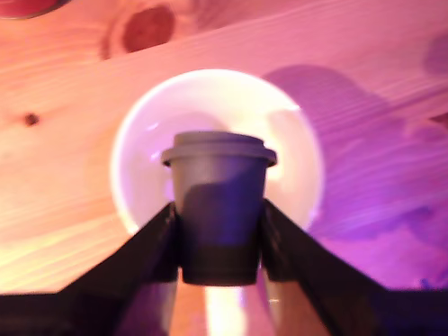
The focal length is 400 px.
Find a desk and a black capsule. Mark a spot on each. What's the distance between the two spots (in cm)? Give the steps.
Desk: pixel (379, 20), depth: about 26.3 cm
Black capsule: pixel (219, 205), depth: about 10.8 cm
Difference in the image plane: about 14.1 cm
Depth difference = 26.3 - 10.8 = 15.5 cm
Total distance = sqrt(difference in the image plane^2 + depth difference^2) = sqrt(14.1^2 + 15.5^2) = 21.0 cm
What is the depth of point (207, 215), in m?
0.109
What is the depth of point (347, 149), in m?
0.244
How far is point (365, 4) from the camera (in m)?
0.266
